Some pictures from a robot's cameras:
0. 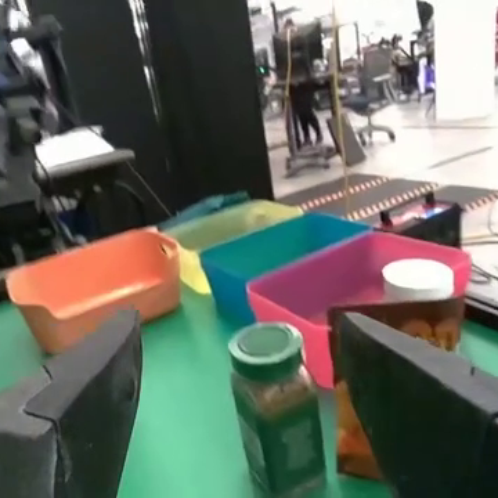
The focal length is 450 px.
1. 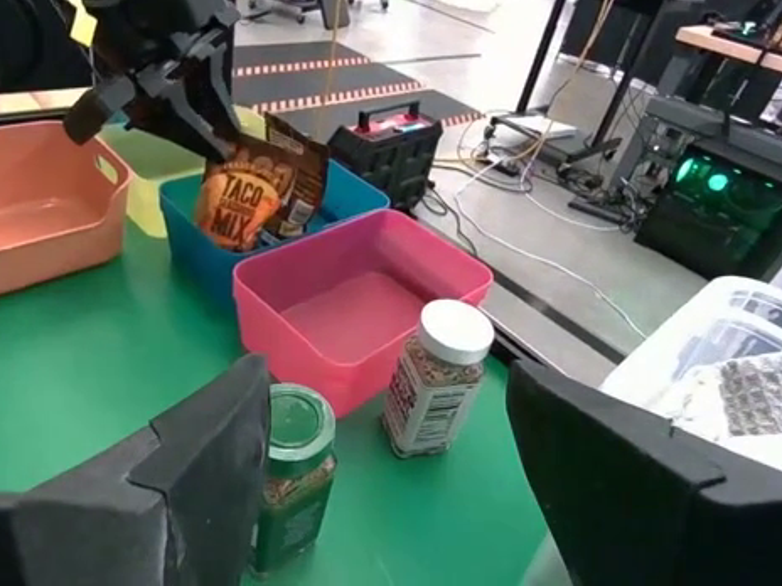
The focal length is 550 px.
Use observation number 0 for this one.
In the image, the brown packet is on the right.
